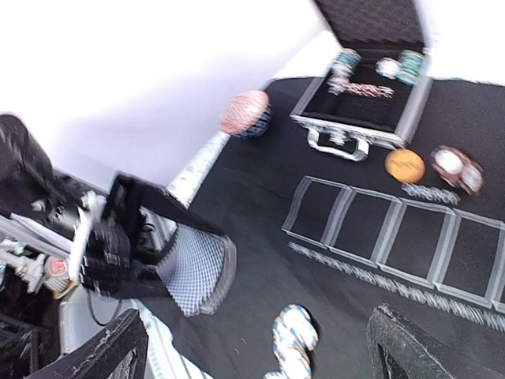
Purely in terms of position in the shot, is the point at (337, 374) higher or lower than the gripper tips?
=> The point at (337, 374) is lower in the shot.
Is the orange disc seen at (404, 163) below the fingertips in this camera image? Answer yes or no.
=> No.
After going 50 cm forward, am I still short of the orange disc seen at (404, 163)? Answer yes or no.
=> no
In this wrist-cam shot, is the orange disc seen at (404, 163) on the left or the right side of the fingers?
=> I'd say right.
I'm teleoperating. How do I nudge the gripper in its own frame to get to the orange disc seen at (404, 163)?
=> It's 21.1 cm right, 2.5 cm down and 25.6 cm forward in the gripper's frame.
